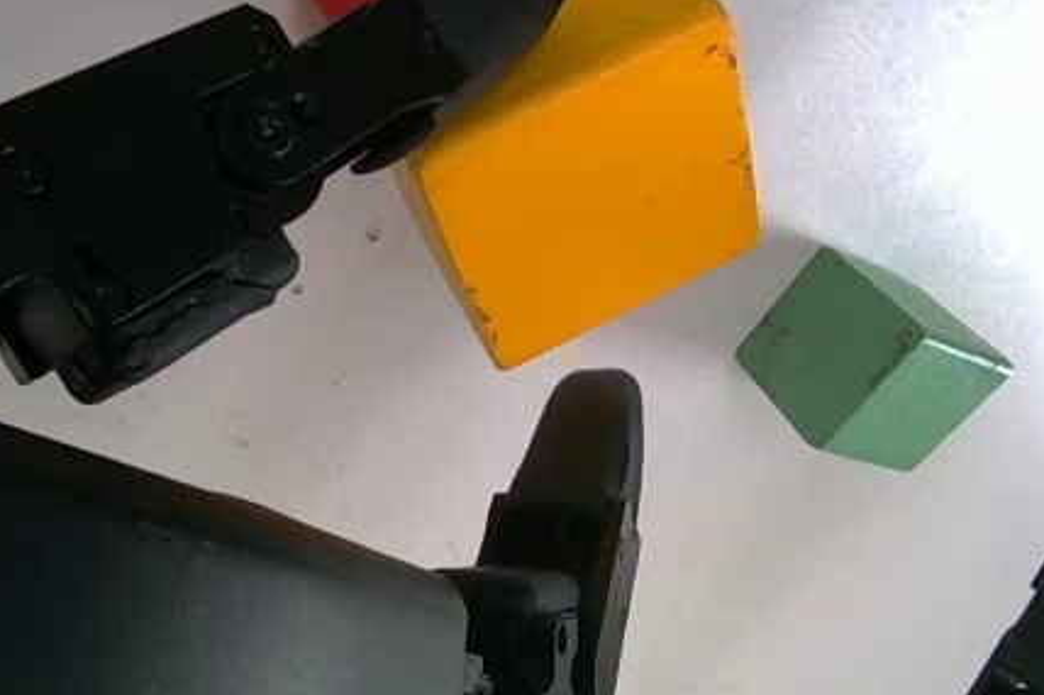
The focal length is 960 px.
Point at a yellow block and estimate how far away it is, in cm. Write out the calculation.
Position in the image: (591, 186)
Endpoints: (417, 208), (734, 50)
Size in pixels = sqrt((734 - 417)^2 + (208 - 50)^2) = 354 px
Actual size ≈ 4.8 cm
Depth = focal length * actual size / size in pixels = 960 * 4.8 / 354 = 13.0 cm
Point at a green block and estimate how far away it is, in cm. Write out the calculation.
Position in the image: (872, 371)
Endpoints: (780, 296), (949, 433)
Size in pixels = sqrt((949 - 780)^2 + (433 - 296)^2) = 218 px
Actual size ≈ 6.5 cm
Depth = focal length * actual size / size in pixels = 960 * 6.5 / 218 = 28.6 cm
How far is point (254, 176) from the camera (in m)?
0.089
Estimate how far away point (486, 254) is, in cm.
13.9
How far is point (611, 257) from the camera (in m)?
0.145
